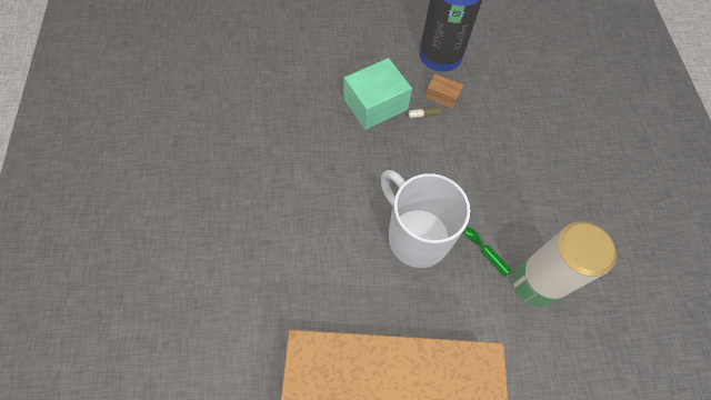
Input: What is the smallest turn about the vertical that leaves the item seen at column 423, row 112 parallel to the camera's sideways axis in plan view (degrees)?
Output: 9 deg.
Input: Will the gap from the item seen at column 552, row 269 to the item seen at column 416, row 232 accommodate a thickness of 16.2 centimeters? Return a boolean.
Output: False
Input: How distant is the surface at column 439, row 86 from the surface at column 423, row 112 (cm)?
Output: 4.4 centimeters.
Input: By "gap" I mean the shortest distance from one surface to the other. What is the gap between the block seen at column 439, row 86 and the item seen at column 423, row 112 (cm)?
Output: 1.2 centimeters.
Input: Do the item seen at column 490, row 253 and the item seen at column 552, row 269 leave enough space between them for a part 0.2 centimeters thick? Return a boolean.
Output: True
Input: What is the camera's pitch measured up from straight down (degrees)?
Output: 25 deg.
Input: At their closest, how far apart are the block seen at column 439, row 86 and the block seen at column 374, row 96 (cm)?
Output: 3.3 centimeters.
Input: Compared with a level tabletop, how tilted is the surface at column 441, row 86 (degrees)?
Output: 1 deg.
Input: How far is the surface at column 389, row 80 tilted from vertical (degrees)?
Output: 90 deg.
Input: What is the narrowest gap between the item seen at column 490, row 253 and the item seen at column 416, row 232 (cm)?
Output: 1.0 centimeters.
